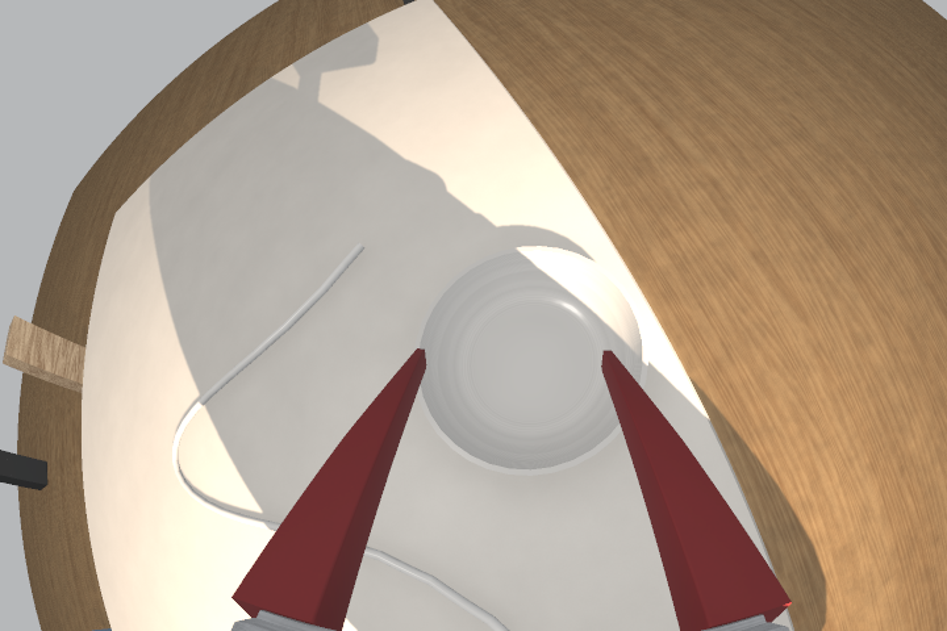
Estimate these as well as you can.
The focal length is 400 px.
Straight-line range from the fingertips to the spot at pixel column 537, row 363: 62mm.
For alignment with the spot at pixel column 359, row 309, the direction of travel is left.
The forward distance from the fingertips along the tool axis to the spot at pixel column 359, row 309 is 100mm.
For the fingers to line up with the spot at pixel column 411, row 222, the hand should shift 76mm left.
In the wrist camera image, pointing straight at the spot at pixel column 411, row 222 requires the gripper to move up.
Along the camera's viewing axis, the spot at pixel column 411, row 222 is 281mm out.
